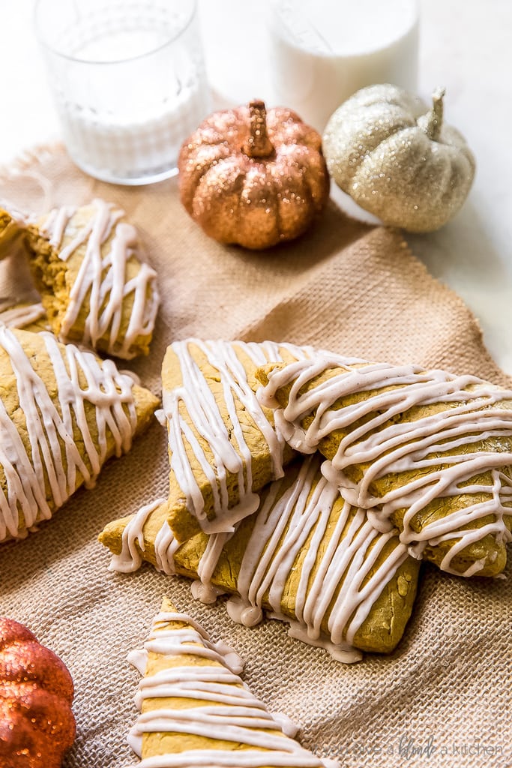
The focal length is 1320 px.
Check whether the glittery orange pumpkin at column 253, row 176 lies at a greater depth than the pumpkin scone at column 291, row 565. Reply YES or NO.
YES
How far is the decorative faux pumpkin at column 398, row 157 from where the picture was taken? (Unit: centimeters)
about 59.3cm
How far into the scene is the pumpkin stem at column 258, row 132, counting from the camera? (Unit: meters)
about 0.612m
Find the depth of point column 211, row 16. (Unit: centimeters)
about 75.9cm
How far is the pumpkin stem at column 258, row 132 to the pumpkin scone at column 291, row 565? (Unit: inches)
about 8.2in
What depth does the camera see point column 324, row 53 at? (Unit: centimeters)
about 63.2cm
